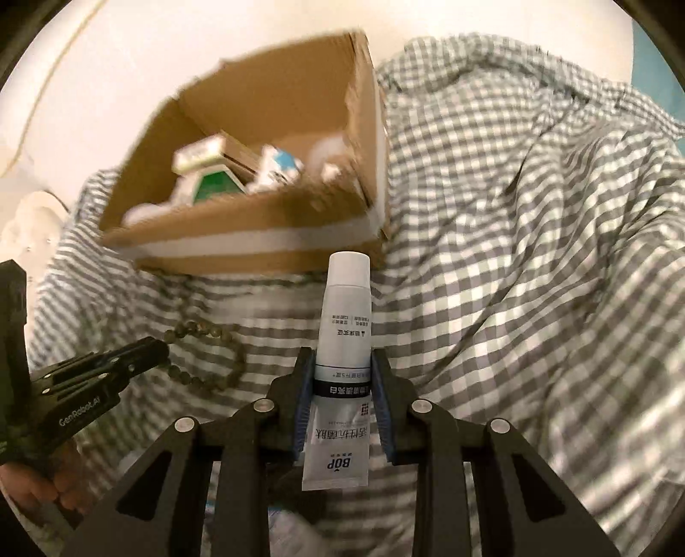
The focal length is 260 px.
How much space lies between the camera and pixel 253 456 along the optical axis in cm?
5.4

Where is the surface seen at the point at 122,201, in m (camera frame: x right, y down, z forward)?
(-0.267, -0.108, 0.236)

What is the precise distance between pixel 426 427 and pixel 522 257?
0.195m

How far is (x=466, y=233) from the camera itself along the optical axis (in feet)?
0.716

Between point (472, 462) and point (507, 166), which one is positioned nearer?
point (472, 462)

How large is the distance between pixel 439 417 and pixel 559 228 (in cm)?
22.2

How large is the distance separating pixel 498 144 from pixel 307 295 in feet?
0.919

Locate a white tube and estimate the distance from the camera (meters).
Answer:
(346, 326), 0.117 meters

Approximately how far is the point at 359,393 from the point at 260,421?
0.169ft

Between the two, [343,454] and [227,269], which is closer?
[343,454]

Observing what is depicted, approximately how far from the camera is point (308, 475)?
0.298 ft

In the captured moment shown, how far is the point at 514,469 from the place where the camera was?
1.71 inches

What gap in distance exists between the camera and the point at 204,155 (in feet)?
0.763

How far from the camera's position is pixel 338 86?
25.4 cm

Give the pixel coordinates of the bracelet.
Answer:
(204,339)

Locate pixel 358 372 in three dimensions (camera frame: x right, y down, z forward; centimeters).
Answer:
(0.9, 3.7, 11.0)

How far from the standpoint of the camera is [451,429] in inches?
2.44

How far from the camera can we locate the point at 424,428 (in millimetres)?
67
